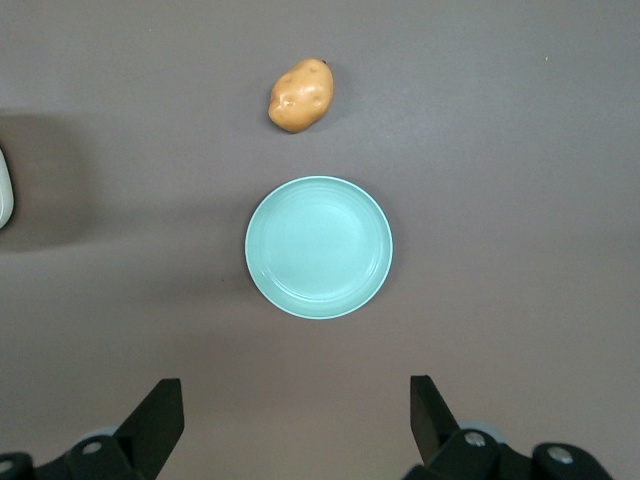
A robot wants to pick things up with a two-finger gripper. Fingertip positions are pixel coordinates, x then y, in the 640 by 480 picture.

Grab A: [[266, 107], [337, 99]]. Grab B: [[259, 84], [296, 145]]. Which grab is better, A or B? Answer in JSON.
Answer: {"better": "A", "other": "slips"}

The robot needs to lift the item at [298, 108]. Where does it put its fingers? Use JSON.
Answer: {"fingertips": [[282, 67], [321, 128]]}

